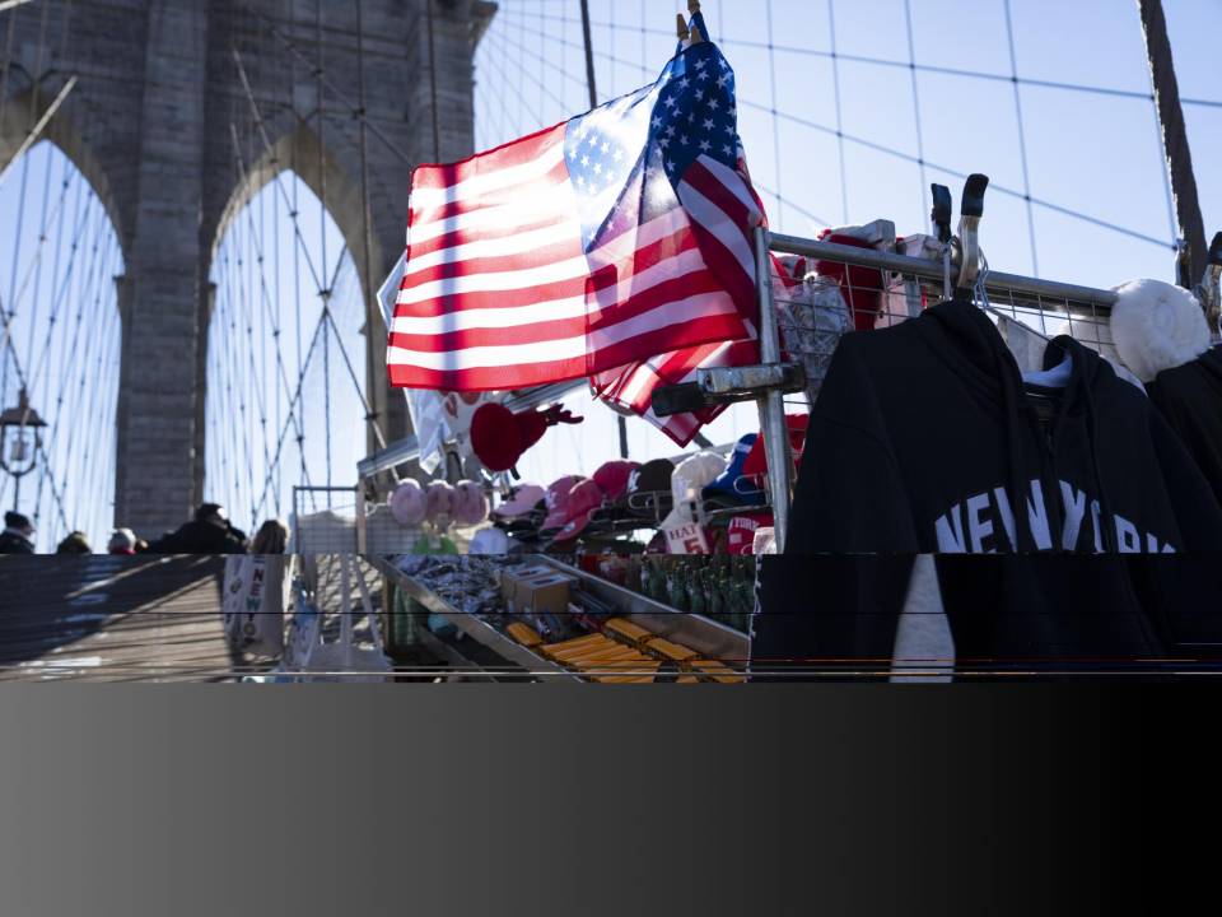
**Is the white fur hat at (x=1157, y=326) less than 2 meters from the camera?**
No.

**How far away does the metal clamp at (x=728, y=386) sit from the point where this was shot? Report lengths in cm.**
247.7 centimeters.

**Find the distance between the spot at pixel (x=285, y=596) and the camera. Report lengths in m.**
1.709 meters.

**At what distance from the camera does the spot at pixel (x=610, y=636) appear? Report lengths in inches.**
69.3 inches.

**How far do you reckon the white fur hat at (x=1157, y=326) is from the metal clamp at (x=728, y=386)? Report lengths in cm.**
114.0 centimeters.

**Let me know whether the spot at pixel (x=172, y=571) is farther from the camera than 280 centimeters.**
No.

